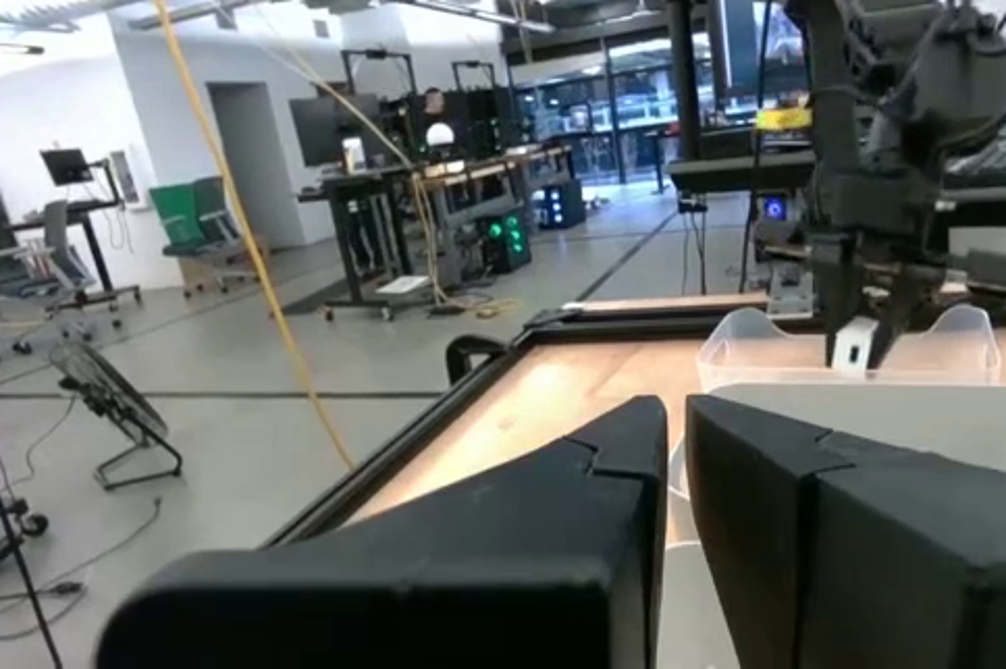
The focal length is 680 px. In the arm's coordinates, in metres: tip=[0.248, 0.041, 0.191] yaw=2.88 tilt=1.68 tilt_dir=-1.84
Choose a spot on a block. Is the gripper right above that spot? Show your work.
Block: pixel (846, 350)
Where the gripper would land: below the picture
Gap right in the picture ≈ 0.146 m
Gap up in the picture ≈ 0.356 m
Picture right, in the arm's axes = (cos(yaw), sin(yaw)) = (cos(2.88), sin(2.88)) = (-0.966, 0.259)
Picture up, in the arm's axes = (-sin(yaw), cos(yaw)) = (-0.259, -0.966)
Move = gap right × picture right + gap up × picture up = 0.146 × (-0.966, 0.259) + 0.356 × (-0.259, -0.966) = (-0.233, -0.306) m
Goal = tip + move = (0.248, 0.041) + (-0.233, -0.306) = (0.015, -0.265) m
Length of the move = √((-0.233)² + (-0.306)²) = 0.385 m
Lined up (within 0.02 m)? 0.385 ≥ 0.02, so no
